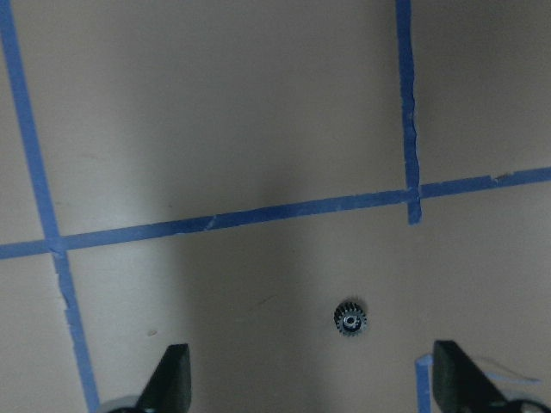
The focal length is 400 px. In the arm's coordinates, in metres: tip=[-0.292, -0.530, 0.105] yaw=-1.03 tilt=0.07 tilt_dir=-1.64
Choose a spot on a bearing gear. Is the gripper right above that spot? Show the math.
Bearing gear: at (350, 318)
Where the gripper would land: (286, 264)
Error right in the image ≈ 0.045 m
Error up in the image ≈ -0.042 m
Image right, in the arm's axes = (cos(yaw), sin(yaw)) = (cos(-1.03), sin(-1.03)) = (0.515, -0.857)
Image up, in the arm's axes = (-sin(yaw), cos(yaw)) = (0.857, 0.515)
Move = error right * image right + error up * image up = 0.045 * (0.515, -0.857) + (-0.042) * (0.857, 0.515) = (-0.013, -0.060) m
Goal = tip + move = (-0.292, -0.530) + (-0.013, -0.060) = (-0.305, -0.590) m
Distance to move = sqrt((-0.013)^2 + (-0.060)^2) = 0.061 m
Lined up (within 0.02 m)? 0.061 >= 0.02, so no
